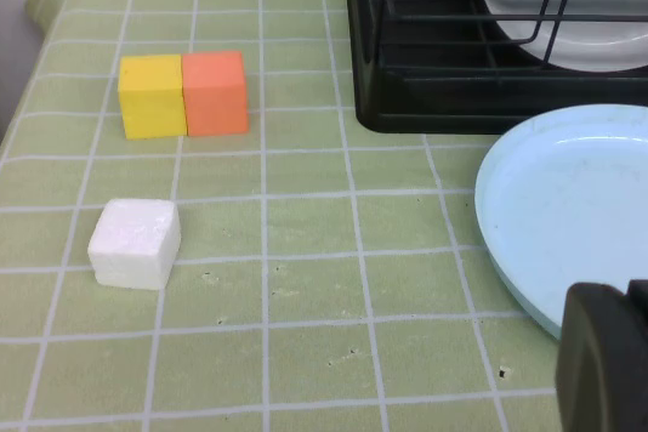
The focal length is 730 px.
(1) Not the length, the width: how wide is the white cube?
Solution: 45 millimeters
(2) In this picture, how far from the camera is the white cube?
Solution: 356 millimeters
